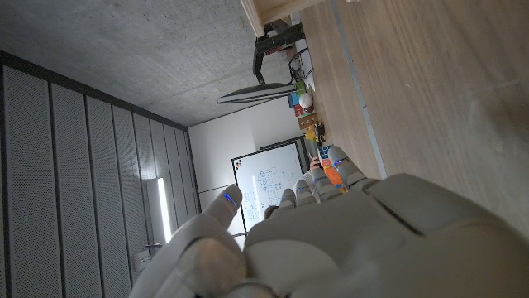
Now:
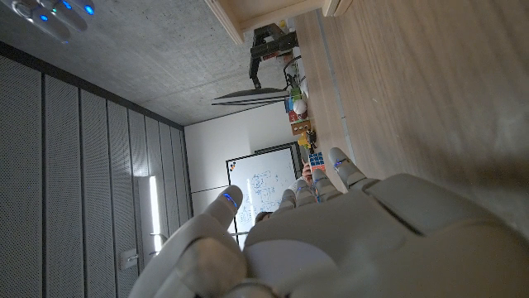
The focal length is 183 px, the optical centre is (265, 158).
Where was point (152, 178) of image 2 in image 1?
[160, 179]
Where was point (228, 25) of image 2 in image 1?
[253, 16]
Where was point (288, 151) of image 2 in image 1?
[293, 146]
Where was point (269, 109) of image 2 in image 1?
[273, 105]
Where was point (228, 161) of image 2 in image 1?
[234, 160]
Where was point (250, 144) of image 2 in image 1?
[255, 141]
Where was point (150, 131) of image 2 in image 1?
[155, 134]
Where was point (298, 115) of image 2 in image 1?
[304, 109]
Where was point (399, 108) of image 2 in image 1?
[441, 91]
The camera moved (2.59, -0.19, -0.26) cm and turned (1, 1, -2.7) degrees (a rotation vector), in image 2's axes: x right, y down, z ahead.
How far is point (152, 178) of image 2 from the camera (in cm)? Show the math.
Same point in image 1: (160, 179)
Lens distortion: small
Corrected for the turn = (160, 179) rotated by (-1, -1, 2.7) degrees = (155, 177)
Parallax in x = 155 − 152 = 3 px, too small to triangulate
Depth ≈ 178.9 cm
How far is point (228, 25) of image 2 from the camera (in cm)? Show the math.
Same point in image 1: (253, 16)
Lens distortion: small, but non-square pixels can throw off triangulation
Depth ≈ 16.8 cm
